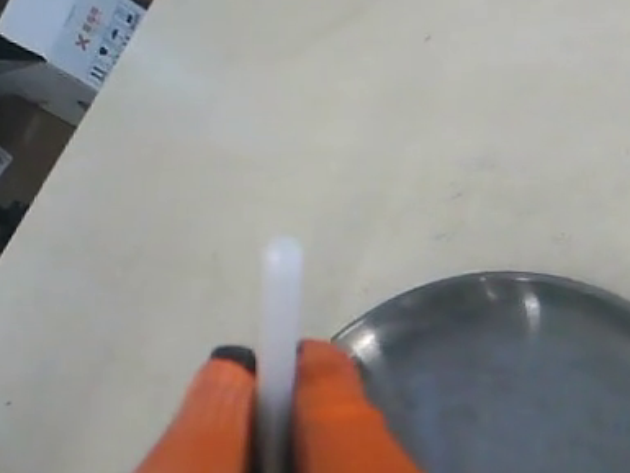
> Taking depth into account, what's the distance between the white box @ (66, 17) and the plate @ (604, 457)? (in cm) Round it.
173
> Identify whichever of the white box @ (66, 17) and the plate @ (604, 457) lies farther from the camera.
white box
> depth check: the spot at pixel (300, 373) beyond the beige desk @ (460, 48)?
No.
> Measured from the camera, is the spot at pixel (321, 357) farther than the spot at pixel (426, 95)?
No.
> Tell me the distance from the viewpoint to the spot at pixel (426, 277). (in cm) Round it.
40
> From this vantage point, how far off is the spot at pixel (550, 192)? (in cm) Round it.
37
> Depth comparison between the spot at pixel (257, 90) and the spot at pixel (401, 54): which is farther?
spot at pixel (257, 90)
